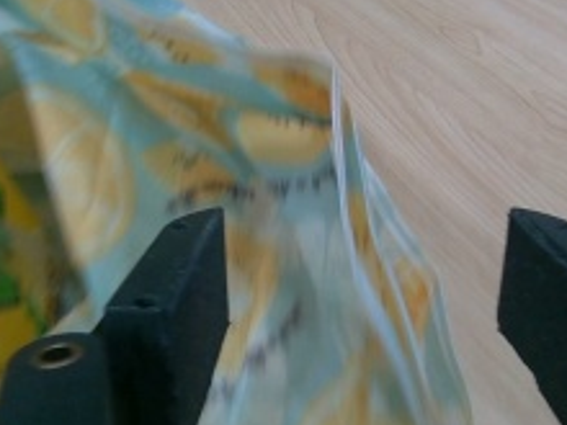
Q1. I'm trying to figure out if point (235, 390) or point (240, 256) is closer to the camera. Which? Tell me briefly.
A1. Point (235, 390) is nearer.

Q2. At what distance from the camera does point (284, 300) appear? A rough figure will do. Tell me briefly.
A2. The depth is 21 cm.

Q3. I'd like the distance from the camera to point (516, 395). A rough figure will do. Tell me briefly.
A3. Looks like 19 cm.

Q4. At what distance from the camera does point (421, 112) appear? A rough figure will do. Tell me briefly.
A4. Its depth is about 28 cm.

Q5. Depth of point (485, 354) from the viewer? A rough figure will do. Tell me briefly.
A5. Looks like 20 cm.

